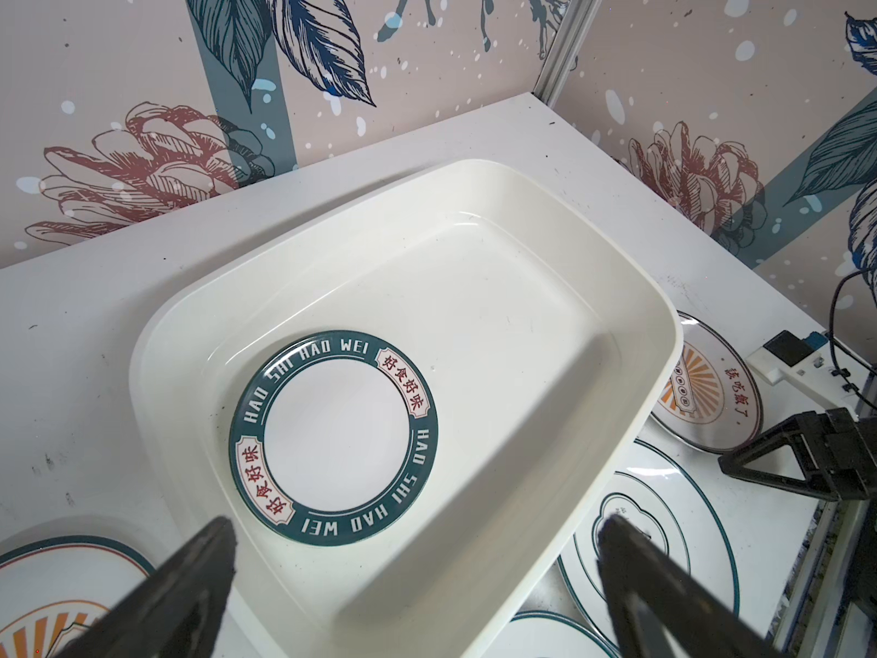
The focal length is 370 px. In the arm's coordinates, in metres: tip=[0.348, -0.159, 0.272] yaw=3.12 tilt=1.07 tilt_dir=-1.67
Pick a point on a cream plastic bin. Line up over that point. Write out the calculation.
Cream plastic bin: pixel (460, 266)
Where the gripper would land: (364, 576)
Offset right in the image ≈ 0.100 m
Offset up in the image ≈ 0.316 m
Image right, in the arm's axes = (cos(yaw), sin(yaw)) = (cos(3.12), sin(3.12)) = (-1.000, 0.022)
Image up, in the arm's axes = (-sin(yaw), cos(yaw)) = (-0.022, -1.000)
Move = offset right × image right + offset up × image up = 0.100 × (-1.000, 0.022) + 0.316 × (-0.022, -1.000) = (-0.107, -0.314) m
Target = tip + move = (0.348, -0.159) + (-0.107, -0.314) = (0.241, -0.473) m
Length of the move = √((-0.107)² + (-0.314)²) = 0.332 m
Already lined up (within 0.02 m)? 0.332 ≥ 0.02, so no
